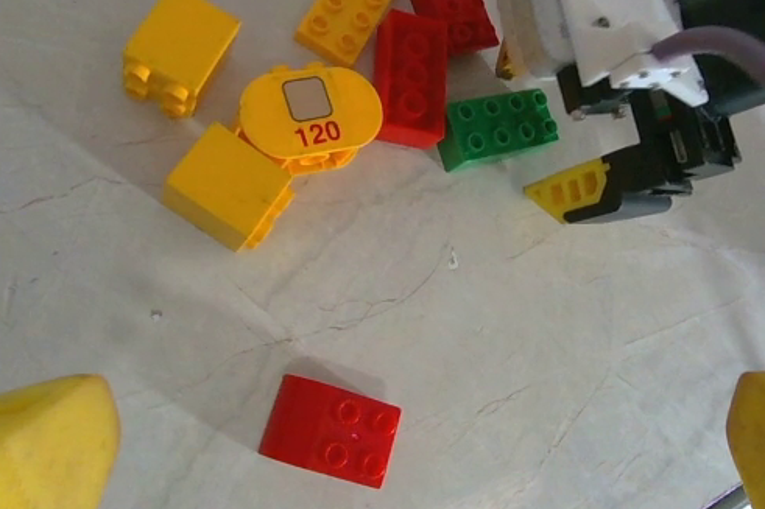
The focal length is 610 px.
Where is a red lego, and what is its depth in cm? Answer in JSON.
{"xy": [326, 430], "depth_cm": 23.9}
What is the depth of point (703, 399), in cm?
34.3
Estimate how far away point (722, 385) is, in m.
0.352
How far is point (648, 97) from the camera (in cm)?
25.2
